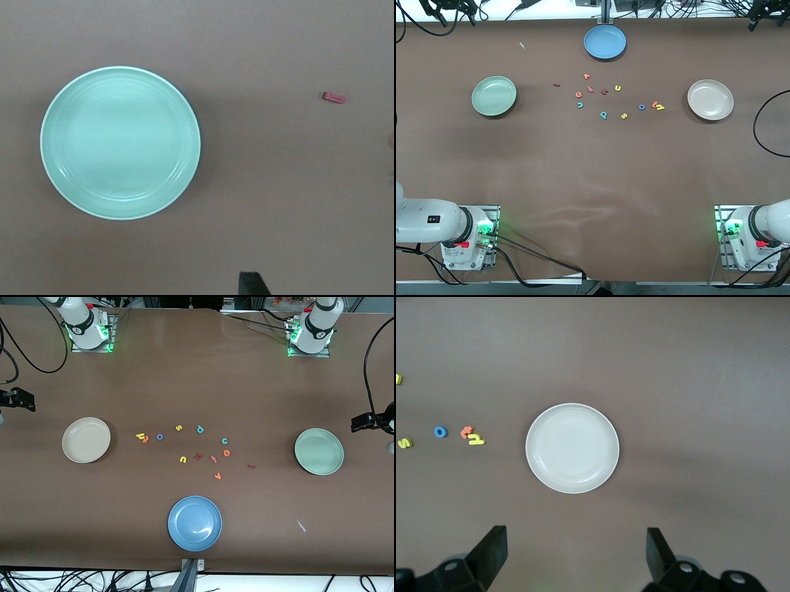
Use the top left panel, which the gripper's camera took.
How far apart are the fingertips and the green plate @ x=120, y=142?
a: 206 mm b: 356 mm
b
